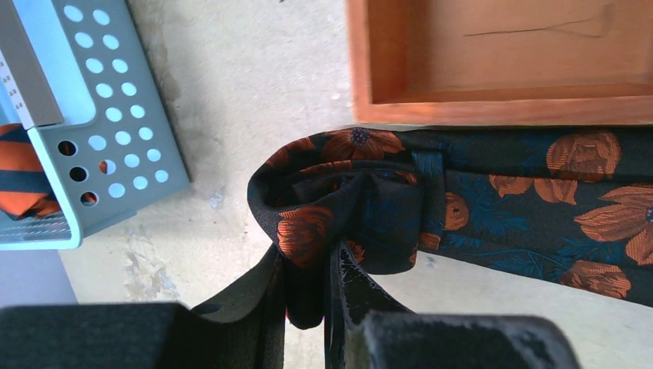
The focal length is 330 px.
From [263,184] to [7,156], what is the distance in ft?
0.902

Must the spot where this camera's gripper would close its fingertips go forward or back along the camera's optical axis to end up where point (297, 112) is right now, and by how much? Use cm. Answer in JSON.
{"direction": "forward", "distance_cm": 3.6}

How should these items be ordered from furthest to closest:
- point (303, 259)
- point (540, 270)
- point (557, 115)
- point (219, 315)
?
point (540, 270), point (303, 259), point (557, 115), point (219, 315)

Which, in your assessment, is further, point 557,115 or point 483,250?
point 483,250

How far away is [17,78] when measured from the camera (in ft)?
0.508

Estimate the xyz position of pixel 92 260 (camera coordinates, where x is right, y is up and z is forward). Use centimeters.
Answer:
(-28.6, -8.7, 39.0)

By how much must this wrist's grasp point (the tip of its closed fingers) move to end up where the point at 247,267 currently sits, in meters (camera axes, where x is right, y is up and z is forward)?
(-0.056, -0.035, 0.102)

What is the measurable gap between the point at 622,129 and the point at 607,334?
0.092 m

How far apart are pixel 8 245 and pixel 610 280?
13.93 inches

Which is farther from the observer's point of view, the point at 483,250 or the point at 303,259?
the point at 483,250

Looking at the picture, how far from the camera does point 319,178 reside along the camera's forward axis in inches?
5.49

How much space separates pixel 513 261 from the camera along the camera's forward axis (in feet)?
0.461

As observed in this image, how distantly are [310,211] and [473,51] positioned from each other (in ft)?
0.299

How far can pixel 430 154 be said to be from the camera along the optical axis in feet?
0.466

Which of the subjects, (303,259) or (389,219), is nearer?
(303,259)

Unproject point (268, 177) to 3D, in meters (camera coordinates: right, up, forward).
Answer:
(-0.027, 0.004, 0.141)

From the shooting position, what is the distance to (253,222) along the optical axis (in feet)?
0.756

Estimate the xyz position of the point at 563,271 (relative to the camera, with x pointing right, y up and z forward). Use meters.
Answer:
(0.094, -0.034, 0.132)

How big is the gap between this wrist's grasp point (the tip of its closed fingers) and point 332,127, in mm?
64

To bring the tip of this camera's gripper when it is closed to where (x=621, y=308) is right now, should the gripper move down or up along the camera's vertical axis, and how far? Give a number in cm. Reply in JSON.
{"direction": "down", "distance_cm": 2.6}

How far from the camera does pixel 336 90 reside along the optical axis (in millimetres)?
168

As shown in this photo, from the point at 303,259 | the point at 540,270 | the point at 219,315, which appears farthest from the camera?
the point at 540,270

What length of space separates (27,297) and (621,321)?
62.0cm

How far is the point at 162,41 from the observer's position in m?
0.217

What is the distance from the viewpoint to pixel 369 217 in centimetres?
14.0

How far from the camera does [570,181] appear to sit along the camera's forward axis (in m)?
0.122

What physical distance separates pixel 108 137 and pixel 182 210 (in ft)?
0.282
